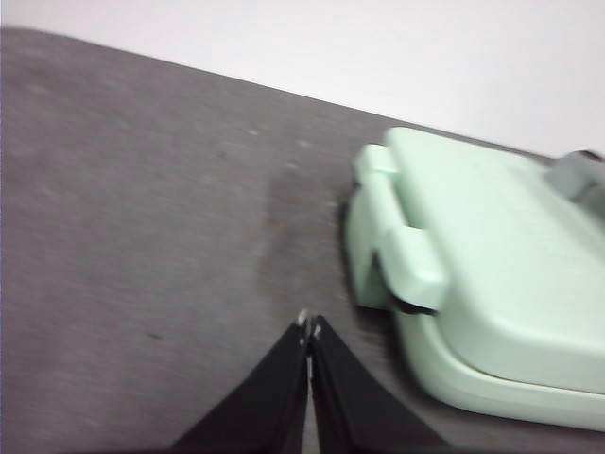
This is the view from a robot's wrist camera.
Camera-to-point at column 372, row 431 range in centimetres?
7 cm.
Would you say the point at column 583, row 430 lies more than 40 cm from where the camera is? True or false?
False.
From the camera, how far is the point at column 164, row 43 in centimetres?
64 cm.
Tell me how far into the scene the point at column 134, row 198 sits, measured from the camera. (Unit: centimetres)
35 cm.
